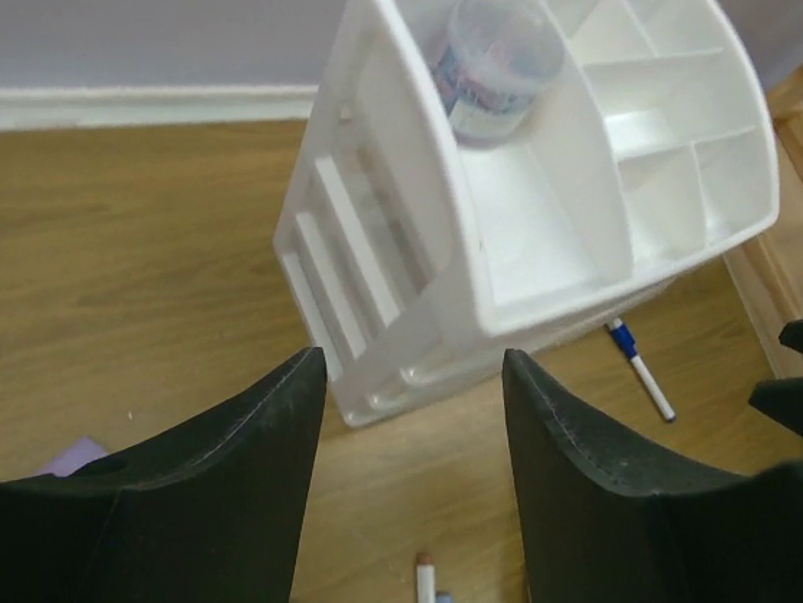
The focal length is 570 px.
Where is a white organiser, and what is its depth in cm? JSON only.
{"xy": [435, 253], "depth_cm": 25.7}
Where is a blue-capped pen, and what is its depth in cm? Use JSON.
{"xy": [627, 341], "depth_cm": 54.9}
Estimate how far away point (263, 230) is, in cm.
46.1
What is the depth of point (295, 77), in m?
0.521
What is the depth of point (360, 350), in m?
0.365
